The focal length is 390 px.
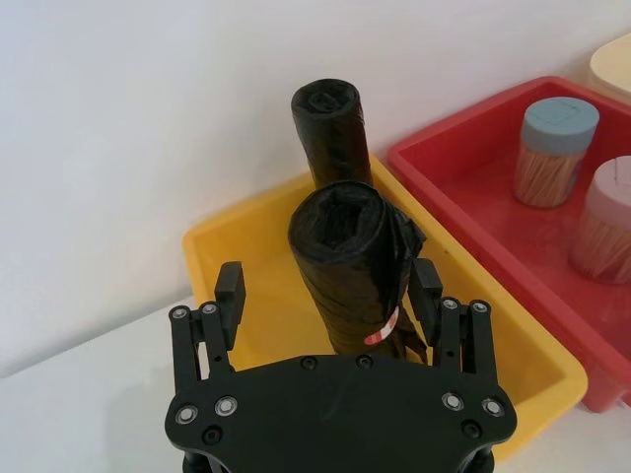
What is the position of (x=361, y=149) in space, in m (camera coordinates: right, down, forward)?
(0.030, -0.056, 0.248)

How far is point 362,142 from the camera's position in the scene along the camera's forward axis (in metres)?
0.246

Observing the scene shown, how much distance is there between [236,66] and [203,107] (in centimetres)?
3.7

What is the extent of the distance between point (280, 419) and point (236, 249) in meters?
0.246

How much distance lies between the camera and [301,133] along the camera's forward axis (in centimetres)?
24.2

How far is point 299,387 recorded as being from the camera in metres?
0.109

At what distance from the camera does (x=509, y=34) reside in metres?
0.328

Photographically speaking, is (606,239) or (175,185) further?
(175,185)

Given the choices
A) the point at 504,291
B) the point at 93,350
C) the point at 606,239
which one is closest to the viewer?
the point at 504,291

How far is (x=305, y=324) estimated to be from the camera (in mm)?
325

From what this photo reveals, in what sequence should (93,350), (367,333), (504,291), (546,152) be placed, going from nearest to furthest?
(367,333), (504,291), (546,152), (93,350)

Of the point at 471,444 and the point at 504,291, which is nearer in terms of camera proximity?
the point at 471,444

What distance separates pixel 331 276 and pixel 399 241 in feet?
0.115

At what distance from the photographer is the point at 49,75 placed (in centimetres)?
22.4

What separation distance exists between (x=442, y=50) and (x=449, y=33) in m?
0.013

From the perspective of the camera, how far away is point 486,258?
0.250 m

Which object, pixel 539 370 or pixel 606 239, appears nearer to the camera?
pixel 539 370

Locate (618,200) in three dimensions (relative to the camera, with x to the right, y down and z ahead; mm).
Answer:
(186, -23, 235)

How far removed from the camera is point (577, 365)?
19.0cm

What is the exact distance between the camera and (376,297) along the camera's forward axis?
17.3 centimetres

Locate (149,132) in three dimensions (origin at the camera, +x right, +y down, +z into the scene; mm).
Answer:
(-116, -74, 272)

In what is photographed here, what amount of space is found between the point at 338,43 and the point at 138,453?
33.3 centimetres

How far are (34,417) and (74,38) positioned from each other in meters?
0.296
